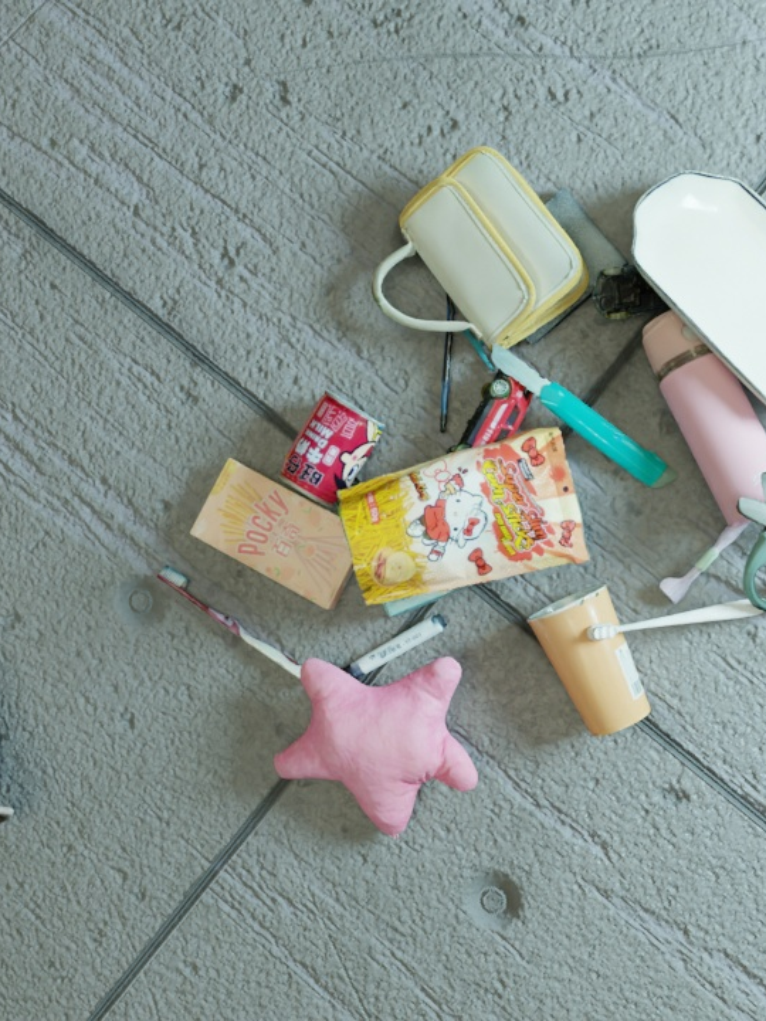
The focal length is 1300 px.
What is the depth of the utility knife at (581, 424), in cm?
118.8
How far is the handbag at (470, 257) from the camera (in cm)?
119.4
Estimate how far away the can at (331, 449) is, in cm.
121.9
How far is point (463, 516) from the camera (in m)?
1.117
